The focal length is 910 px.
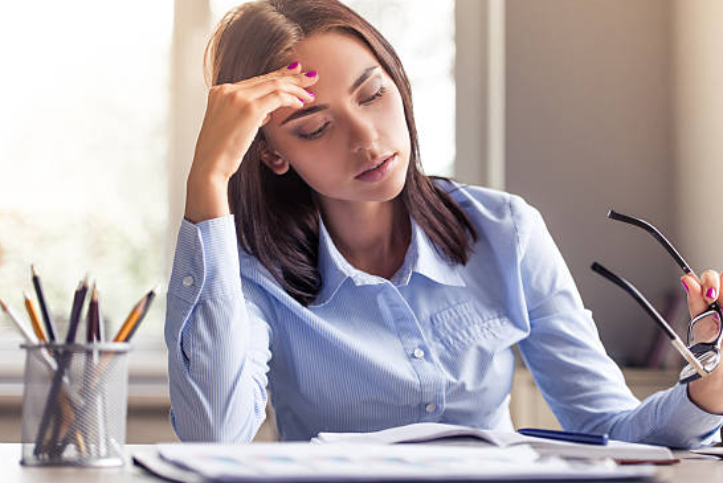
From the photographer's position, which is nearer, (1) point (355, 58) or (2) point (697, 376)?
(2) point (697, 376)

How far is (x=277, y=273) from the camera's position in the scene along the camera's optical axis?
136cm

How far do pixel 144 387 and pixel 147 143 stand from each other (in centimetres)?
74

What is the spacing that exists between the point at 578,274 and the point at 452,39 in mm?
821

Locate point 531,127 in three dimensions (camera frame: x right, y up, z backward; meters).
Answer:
(0.47, 0.31, -2.49)

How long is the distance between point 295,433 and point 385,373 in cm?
19

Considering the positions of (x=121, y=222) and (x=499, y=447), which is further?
(x=121, y=222)

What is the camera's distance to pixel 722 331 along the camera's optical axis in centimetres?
100

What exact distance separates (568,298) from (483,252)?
0.49 feet

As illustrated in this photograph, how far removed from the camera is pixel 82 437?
0.72m

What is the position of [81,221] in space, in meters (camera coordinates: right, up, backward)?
(-0.82, 0.06, -2.67)

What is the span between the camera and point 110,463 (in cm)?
72

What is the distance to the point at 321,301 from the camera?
1.36m

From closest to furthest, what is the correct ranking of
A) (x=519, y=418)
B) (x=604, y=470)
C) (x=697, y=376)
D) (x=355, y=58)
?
(x=604, y=470)
(x=697, y=376)
(x=355, y=58)
(x=519, y=418)

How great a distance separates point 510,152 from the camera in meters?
2.48

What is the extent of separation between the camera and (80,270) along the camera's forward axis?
8.73ft

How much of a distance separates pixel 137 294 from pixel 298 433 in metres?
1.39

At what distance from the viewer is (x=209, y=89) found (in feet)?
4.46

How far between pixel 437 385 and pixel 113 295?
5.24 ft

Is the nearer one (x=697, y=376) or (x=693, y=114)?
(x=697, y=376)

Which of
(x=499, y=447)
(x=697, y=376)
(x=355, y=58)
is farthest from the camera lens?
(x=355, y=58)

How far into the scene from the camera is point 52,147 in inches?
106

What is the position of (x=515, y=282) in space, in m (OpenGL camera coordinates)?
(0.23, -0.06, -1.36)
